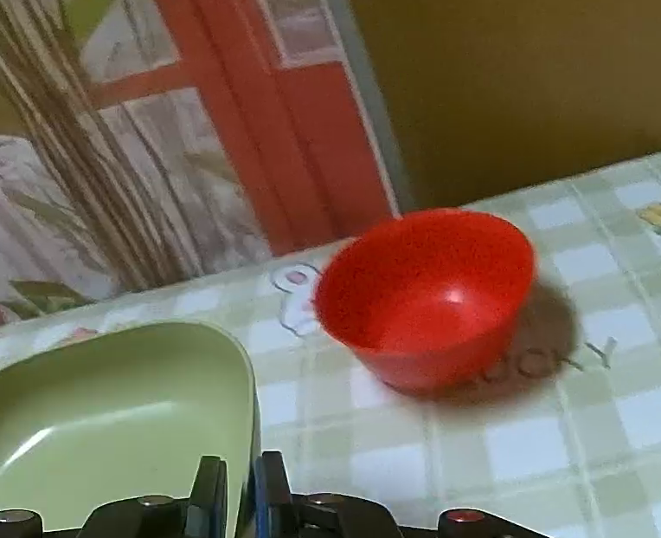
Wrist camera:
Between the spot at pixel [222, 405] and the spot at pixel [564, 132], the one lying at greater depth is the spot at pixel [564, 132].
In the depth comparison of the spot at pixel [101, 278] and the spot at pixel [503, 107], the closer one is the spot at pixel [503, 107].
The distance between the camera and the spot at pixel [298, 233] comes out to 51.4 centimetres.
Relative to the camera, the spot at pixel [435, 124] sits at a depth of 46.4 centimetres.
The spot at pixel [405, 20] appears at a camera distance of 42.0 centimetres.
